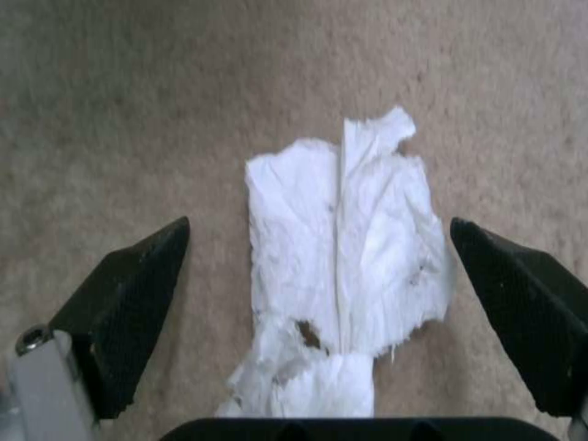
1. Given point (558,129) and point (358,180), return the one closer to the camera.
point (358,180)
2. distance camera point (391,410)
Report lengths in centimeters. A rough figure will do. Just the number.
13
3. Let me know the depth of point (529,373). Report lengths in centimeters. A rough figure will do. Just the number.
8
4. Compute the norm of the vector from point (179,144) to point (436,404). Report lengths in centimeters. A rough figure will do. Just the number.
15
5. Please determine how far apart point (558,129) and point (163,167) are. Report lengths in centimeters. A rough figure will do. Just the number.
23
